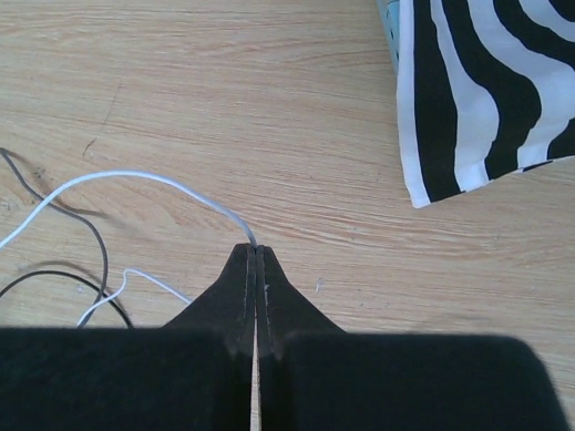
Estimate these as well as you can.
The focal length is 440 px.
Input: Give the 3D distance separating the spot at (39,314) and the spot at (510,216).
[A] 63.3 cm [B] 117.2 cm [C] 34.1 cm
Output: C
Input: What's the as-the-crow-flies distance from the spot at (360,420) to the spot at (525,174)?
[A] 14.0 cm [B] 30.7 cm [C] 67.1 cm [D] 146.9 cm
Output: B
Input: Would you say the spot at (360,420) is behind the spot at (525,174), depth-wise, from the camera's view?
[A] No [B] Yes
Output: A
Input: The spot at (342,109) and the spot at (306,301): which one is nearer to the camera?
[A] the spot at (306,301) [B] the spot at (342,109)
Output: A
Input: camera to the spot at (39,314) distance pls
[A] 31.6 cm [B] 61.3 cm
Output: A
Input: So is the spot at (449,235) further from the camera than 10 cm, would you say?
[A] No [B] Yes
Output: B
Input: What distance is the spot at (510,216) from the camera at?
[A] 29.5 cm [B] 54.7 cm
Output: A
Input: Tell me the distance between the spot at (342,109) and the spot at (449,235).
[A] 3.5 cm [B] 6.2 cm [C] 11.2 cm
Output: C
